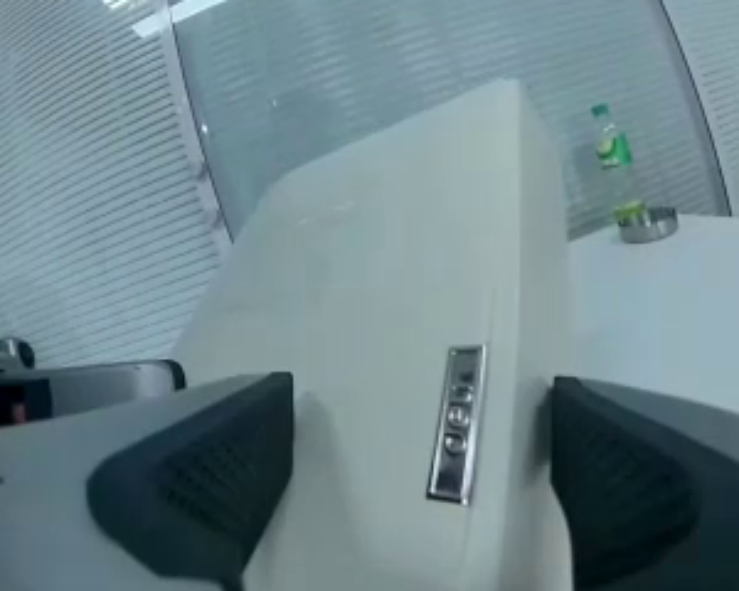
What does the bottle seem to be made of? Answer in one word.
Plastic
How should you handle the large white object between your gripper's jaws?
Grip it firmly by its sides and move it slowly, as it is bulky and smooth and could slip.
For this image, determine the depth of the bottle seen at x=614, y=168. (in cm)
56.0
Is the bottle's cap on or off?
The bottle's cap is on.
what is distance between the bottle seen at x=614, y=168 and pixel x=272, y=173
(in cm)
64.6
